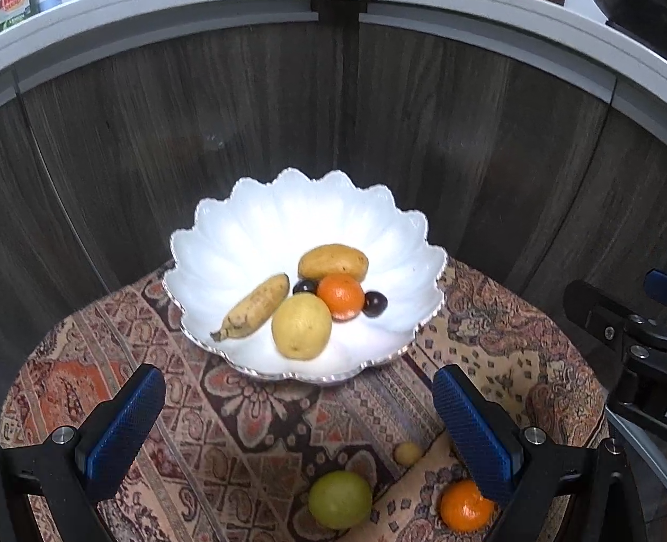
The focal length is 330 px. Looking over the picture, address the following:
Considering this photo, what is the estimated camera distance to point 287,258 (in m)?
0.382

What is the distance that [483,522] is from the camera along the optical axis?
0.181m

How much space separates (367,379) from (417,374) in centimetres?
5.0

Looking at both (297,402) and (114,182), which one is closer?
(297,402)

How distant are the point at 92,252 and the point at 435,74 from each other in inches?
19.65

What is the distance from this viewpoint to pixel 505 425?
0.073 metres

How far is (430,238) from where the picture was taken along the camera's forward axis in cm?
48.9

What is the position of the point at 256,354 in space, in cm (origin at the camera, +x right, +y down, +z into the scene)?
(-7.1, 7.7, 29.1)

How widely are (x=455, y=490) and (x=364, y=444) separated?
0.091 meters

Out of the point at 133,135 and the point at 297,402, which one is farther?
the point at 133,135

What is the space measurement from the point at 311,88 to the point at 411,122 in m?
0.161

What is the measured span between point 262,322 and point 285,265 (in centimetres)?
8.5

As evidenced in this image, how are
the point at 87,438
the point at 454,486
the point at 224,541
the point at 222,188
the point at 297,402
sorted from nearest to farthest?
1. the point at 87,438
2. the point at 224,541
3. the point at 454,486
4. the point at 297,402
5. the point at 222,188

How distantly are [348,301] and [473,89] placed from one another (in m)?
0.285

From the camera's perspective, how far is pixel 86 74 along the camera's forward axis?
8.66 inches

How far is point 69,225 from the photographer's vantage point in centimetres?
30.2

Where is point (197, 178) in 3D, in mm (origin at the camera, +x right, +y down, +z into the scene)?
(-183, -128, 406)

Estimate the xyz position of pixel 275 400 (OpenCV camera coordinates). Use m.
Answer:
(-0.051, 0.118, 0.277)

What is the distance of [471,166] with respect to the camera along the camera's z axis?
376 millimetres

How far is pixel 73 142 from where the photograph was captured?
0.833 feet

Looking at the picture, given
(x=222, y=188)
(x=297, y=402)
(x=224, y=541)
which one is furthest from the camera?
(x=222, y=188)

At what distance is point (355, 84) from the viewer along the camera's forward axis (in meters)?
0.447

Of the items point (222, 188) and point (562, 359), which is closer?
point (562, 359)
